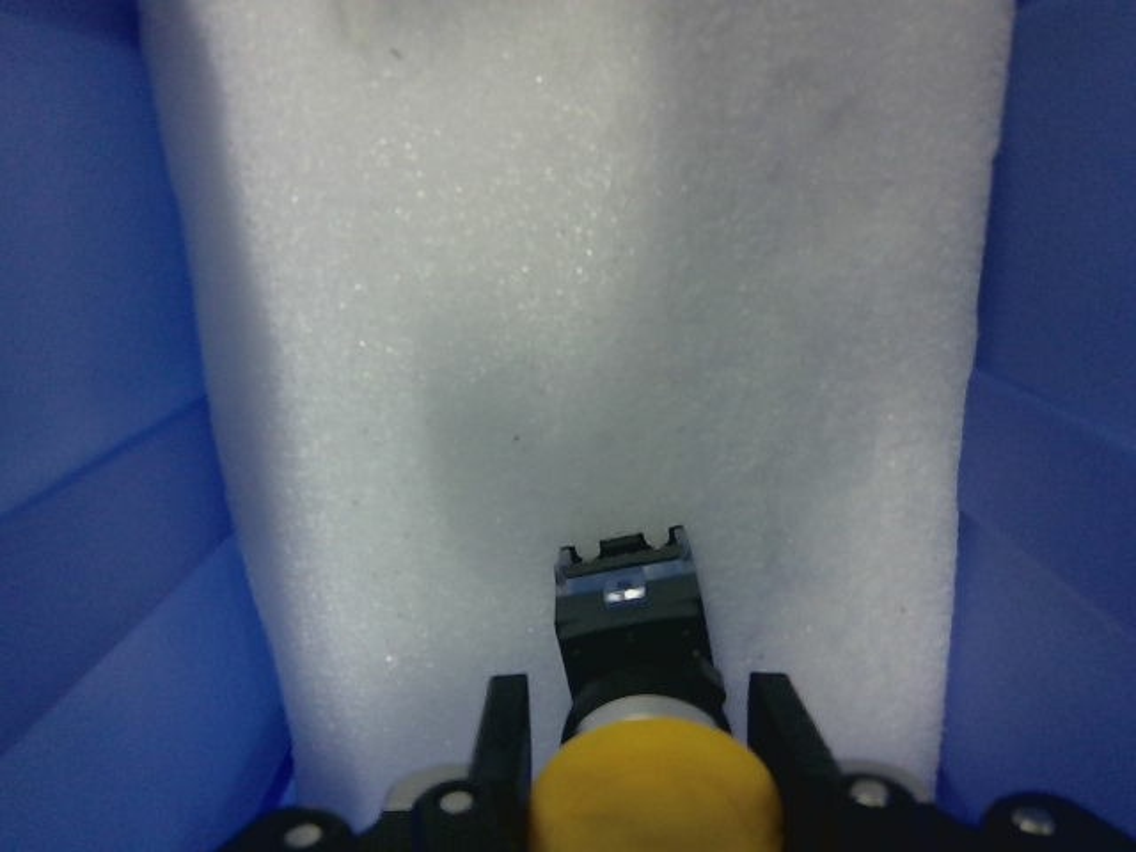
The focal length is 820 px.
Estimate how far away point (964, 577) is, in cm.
19.3
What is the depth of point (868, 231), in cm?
17.7
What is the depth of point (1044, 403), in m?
0.159
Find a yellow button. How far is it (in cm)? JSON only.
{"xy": [652, 785], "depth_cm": 11.8}
